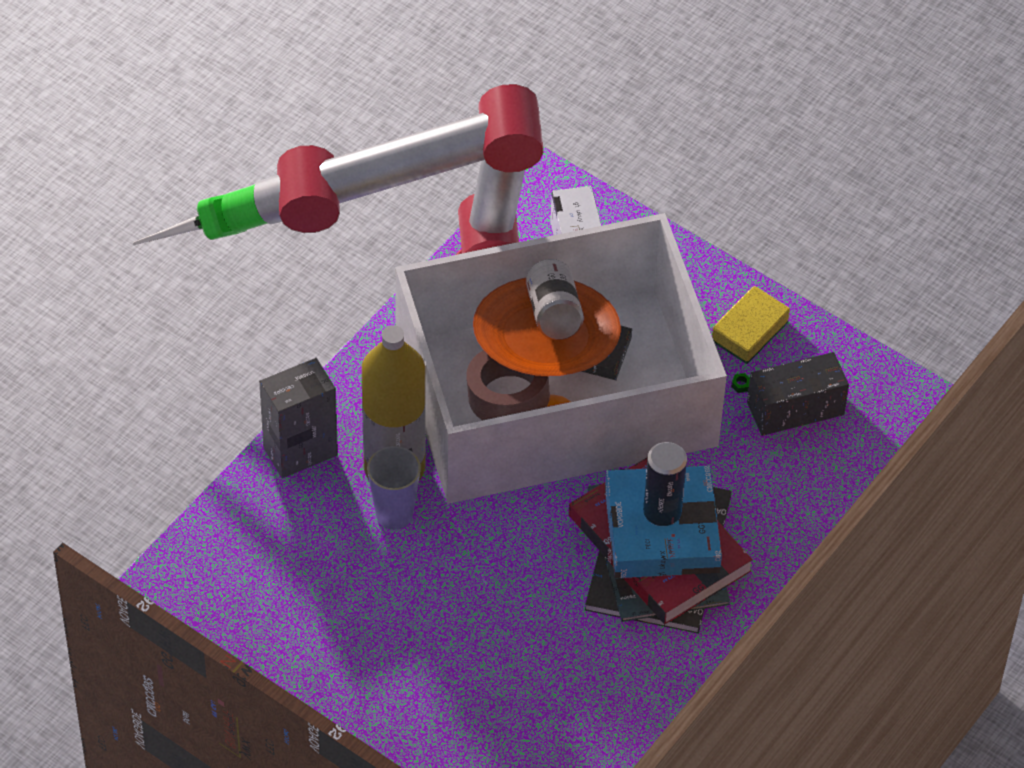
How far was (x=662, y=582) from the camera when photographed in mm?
4926

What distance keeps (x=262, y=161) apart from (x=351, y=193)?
133.8 centimetres

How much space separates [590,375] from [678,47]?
1.45 meters

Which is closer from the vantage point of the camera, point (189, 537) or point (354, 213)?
point (189, 537)

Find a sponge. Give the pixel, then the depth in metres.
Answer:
[750, 324], 5.218 metres

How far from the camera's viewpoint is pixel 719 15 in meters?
6.55

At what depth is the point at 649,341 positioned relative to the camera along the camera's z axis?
5.24 meters

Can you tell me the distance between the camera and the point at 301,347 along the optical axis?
6.08 m

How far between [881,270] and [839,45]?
519mm

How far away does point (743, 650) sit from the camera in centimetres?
430.7

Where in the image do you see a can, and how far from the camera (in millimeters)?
[554, 299], 5014 millimeters

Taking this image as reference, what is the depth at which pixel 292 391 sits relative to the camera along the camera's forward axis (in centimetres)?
497.0

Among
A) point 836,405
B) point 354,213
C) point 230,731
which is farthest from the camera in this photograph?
point 354,213

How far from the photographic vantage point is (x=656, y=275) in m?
5.25

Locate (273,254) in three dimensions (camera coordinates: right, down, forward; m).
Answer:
(-0.412, -0.224, 6.201)

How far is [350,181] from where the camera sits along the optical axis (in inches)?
196.79

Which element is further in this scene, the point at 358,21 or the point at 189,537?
the point at 358,21

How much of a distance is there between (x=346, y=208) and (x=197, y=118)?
33.7 centimetres

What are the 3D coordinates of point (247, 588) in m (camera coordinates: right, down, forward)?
(-0.366, 0.283, 4.972)
